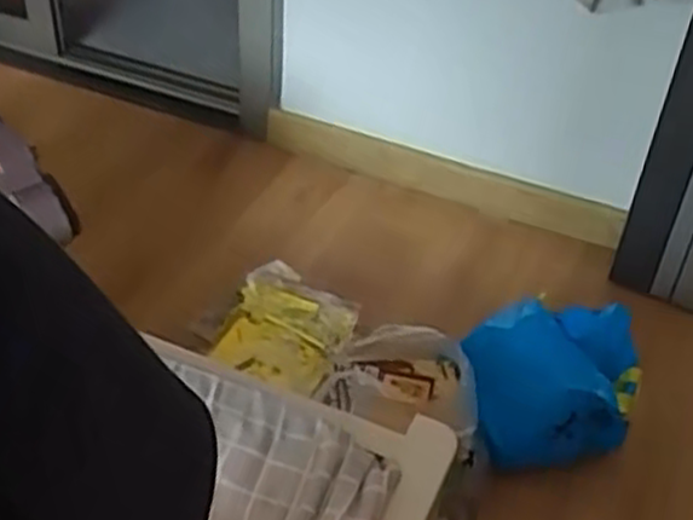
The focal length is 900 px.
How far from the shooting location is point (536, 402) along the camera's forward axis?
1322mm

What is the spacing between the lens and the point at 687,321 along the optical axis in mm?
1700

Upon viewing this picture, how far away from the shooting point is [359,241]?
1848 mm

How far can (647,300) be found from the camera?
1.72 m

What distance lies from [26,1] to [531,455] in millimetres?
1599

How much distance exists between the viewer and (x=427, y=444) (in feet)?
3.11

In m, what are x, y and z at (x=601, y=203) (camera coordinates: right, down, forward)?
(0.511, -0.113, 1.811)

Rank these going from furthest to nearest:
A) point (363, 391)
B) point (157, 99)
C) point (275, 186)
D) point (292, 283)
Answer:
point (157, 99)
point (275, 186)
point (292, 283)
point (363, 391)

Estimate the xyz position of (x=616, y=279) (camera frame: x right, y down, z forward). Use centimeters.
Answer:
(51.9, 3.8, 173.9)

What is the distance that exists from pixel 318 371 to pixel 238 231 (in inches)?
21.18

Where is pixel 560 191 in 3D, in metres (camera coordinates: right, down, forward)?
(0.431, -0.138, 1.821)

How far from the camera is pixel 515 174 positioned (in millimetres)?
1840

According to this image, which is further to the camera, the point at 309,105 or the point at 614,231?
the point at 309,105

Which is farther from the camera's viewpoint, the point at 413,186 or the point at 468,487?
the point at 413,186

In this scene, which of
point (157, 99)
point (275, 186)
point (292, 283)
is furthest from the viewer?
point (157, 99)

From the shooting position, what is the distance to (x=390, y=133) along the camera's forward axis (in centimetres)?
195.4

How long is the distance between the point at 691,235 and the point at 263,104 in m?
0.93

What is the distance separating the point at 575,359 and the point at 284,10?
95.2 centimetres

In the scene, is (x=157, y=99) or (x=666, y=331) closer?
(x=666, y=331)

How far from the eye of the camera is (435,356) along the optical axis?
1.40 metres

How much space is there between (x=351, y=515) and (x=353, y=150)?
123.0 cm

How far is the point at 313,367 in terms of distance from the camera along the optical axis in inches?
60.02

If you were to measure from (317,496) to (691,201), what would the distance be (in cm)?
108.8
